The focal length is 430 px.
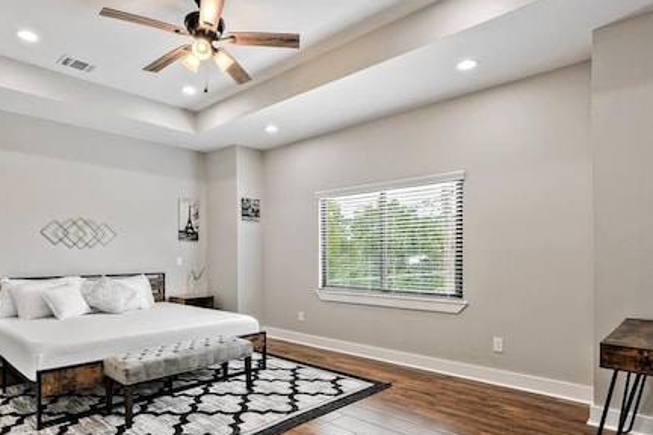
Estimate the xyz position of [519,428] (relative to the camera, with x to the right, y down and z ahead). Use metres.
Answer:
(1.33, 1.47, 2.95)

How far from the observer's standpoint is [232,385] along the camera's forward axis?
378 centimetres

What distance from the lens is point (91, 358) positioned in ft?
10.2

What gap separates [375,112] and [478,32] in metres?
1.78

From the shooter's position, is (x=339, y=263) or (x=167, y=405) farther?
(x=339, y=263)

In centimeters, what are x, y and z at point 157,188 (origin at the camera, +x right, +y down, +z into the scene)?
(-235, -39, 599)

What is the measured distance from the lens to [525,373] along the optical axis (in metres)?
3.83

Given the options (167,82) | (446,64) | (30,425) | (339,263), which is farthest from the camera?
(339,263)

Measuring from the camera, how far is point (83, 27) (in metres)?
3.57

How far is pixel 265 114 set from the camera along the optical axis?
4.84 m

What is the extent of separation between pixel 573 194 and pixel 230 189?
166 inches

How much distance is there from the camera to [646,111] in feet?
9.82

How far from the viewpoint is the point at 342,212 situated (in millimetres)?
5483

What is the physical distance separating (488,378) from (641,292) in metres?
1.61

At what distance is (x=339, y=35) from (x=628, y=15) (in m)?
2.04

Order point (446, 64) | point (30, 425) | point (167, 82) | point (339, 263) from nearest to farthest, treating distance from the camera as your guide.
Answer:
point (30, 425)
point (446, 64)
point (167, 82)
point (339, 263)

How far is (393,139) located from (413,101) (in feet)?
1.67

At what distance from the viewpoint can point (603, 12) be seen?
3051 millimetres

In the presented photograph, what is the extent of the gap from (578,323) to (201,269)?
4.88 metres

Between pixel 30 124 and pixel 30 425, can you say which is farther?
pixel 30 124

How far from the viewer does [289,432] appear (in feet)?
9.26

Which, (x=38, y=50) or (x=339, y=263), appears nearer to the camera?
(x=38, y=50)

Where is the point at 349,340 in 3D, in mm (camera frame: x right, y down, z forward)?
(280, 1511, 5180)
